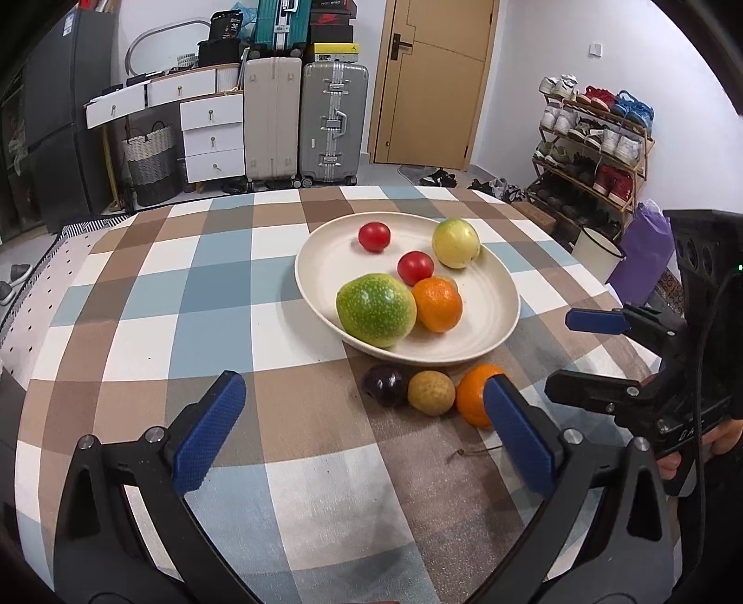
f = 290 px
Q1. Is the dark plum farther from the camera than the cream plate, or is it the other way around?
A1. the cream plate

Q2. Let me know the depth of the yellow-green fruit at <455, 243>.
A2. 298 mm

Q3. Determine whether the green fruit at <375, 309> is narrower than 43 mm. Return a boolean.
A3. false

Q4. I want to know how far the checked tablecloth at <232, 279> is from the camera.
A4. 280 mm

Q5. how far away is the door from the camera in this shot
A5. 2015 mm

Q6. How far does the camera sit from the brown fruit at <430, 392>?
A6. 178 mm

Q7. how far apart the checked tablecloth and the yellow-green fruit at <455, 243>
A7. 242 mm

